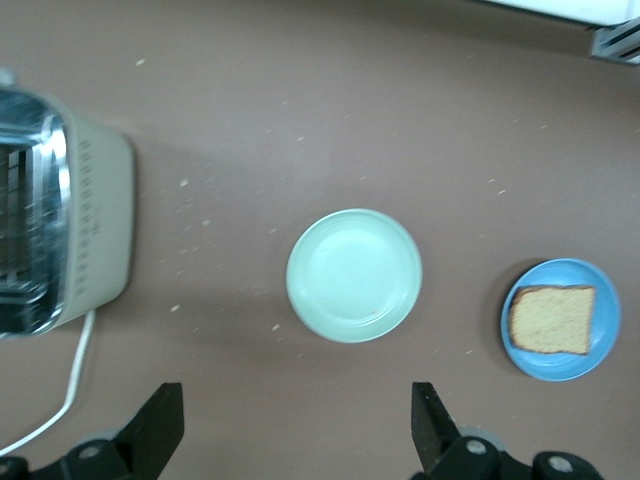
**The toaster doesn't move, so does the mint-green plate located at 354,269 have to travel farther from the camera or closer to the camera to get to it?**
Closer.

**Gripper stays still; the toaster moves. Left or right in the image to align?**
Right.

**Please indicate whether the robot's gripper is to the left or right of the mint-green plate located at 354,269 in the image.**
Left.

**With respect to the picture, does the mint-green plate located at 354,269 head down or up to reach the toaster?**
Up.

